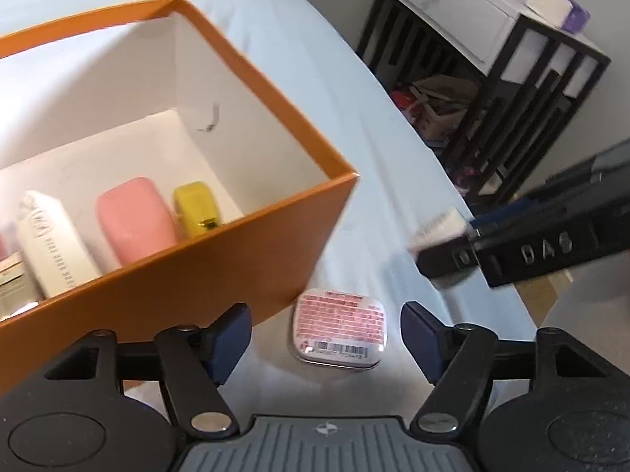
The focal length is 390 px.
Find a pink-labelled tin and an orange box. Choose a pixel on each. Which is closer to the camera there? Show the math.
Pink-labelled tin: at (339, 331), depth ≈ 22.6 cm
Orange box: at (221, 256), depth ≈ 14.0 cm
Compare the depths: 14.0 < 22.6
Answer: orange box
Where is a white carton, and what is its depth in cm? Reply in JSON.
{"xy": [56, 246], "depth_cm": 15.4}
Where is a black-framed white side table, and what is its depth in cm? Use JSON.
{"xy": [479, 45], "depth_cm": 67.0}
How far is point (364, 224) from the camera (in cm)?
31.2
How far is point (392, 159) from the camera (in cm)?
38.1
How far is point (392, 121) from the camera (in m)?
0.43
